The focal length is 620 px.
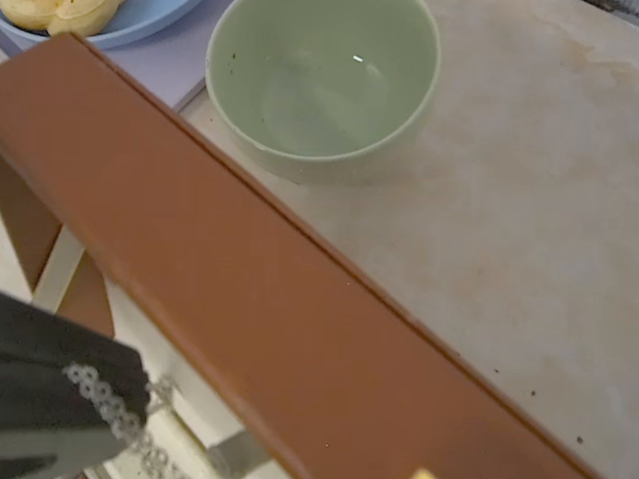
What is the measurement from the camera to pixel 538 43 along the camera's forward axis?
36.1 centimetres

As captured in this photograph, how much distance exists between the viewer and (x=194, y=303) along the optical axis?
3.68 inches

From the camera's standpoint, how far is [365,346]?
9.5 centimetres

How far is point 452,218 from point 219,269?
242mm

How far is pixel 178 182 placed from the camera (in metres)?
0.105

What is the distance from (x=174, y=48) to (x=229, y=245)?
30.1cm

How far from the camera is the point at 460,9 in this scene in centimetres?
37.2

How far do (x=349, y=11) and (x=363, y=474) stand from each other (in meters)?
0.277

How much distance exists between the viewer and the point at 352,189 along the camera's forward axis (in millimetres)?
331

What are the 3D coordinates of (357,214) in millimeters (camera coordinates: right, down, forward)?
(17, -13, 327)

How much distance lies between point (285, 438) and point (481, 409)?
0.028m

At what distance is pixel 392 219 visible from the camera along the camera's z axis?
0.325 meters

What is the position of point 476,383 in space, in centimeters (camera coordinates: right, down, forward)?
(2.1, 1.8, 9.5)

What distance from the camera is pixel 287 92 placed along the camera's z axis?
338 millimetres

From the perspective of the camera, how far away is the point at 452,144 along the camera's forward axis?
1.111 feet

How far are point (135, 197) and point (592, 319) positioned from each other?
256 millimetres

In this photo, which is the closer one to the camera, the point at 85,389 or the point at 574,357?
the point at 85,389

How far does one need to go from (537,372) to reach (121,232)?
9.54 inches

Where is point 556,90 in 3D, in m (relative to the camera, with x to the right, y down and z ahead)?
(0.124, -0.077, 0.348)
